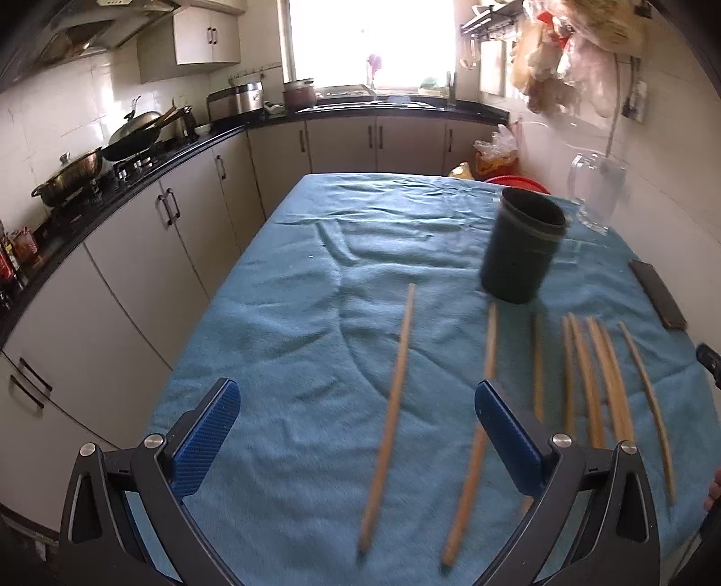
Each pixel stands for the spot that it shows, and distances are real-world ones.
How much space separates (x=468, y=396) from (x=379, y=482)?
95 mm

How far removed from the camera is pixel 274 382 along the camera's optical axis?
20.8cm

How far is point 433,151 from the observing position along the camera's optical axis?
1268 millimetres

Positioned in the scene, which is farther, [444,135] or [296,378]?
[444,135]

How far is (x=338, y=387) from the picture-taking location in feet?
0.674

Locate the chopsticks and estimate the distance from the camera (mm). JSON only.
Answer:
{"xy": [392, 406], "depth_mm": 193}

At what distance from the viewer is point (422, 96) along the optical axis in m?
1.463

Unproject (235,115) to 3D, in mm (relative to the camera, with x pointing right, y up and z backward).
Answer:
(-678, 1023, -1169)

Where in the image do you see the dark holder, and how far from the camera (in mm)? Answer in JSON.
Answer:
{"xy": [521, 248], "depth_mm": 221}

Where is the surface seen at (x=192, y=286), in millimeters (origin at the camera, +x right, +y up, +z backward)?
(-700, 61, -1015)

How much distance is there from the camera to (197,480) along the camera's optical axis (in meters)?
0.065

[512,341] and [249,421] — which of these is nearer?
[249,421]

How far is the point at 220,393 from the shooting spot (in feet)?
0.307

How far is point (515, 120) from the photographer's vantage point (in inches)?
38.63

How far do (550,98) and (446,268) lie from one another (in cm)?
100.7

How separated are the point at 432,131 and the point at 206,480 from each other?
1.522 m

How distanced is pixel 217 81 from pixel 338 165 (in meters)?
1.309

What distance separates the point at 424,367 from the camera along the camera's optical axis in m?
0.216

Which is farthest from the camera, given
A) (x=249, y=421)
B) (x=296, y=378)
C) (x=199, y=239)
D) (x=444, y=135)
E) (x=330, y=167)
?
(x=330, y=167)
